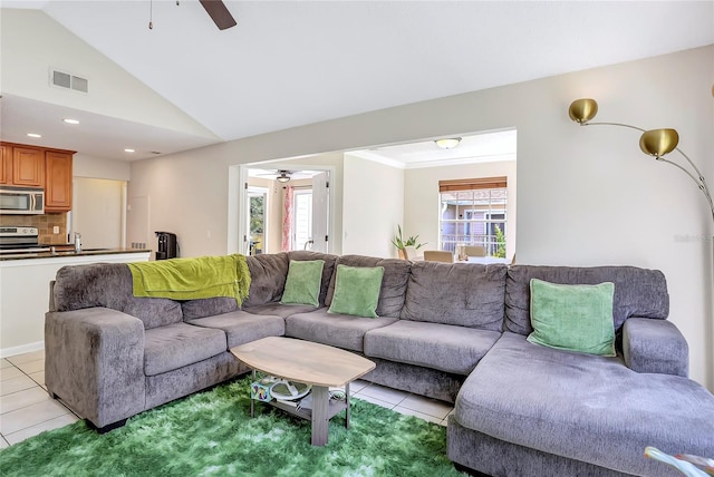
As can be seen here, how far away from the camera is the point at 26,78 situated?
334cm

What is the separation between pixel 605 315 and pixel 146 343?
2934 millimetres

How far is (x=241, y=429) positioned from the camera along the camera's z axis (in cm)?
214

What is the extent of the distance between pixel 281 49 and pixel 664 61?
2.95 m

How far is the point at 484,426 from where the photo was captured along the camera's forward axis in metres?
1.64

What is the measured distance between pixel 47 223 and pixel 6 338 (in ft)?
11.3

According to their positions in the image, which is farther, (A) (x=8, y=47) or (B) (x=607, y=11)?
(A) (x=8, y=47)

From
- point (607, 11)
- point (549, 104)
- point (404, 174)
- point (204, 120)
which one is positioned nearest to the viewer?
point (607, 11)

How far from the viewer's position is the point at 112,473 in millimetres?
1767

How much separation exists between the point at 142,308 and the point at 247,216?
2.69m

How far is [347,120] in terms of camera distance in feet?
13.4

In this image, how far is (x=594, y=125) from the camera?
2820mm

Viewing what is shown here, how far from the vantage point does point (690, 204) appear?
8.40 ft

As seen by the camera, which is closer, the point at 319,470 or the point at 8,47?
the point at 319,470

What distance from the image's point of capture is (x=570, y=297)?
2430mm

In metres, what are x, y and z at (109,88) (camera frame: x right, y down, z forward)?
(-2.61, -1.59, 3.93)

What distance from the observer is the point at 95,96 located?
3.83m

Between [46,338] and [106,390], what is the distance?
2.90 ft

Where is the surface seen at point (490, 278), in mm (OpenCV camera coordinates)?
(1048, 311, 2918)

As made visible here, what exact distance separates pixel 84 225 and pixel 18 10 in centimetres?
476

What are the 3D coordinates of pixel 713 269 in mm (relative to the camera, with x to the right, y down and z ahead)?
(2378, 205, 2477)

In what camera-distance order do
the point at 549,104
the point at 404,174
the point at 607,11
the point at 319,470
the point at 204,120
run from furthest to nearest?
the point at 404,174 > the point at 204,120 > the point at 549,104 > the point at 607,11 > the point at 319,470

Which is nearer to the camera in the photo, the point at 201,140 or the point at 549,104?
the point at 549,104
